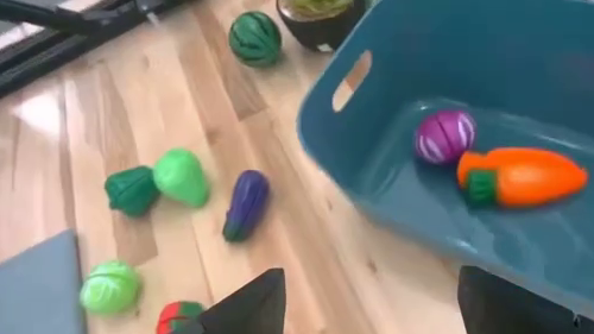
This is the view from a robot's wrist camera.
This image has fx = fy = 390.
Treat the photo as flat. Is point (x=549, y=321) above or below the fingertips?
below
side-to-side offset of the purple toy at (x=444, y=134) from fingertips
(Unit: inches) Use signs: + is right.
3.3
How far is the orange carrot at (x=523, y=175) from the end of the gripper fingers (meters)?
0.248
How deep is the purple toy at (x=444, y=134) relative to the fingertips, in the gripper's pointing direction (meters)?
0.242
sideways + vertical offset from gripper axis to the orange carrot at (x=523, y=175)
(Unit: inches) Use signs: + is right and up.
5.5, -0.9
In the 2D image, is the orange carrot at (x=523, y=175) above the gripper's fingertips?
yes
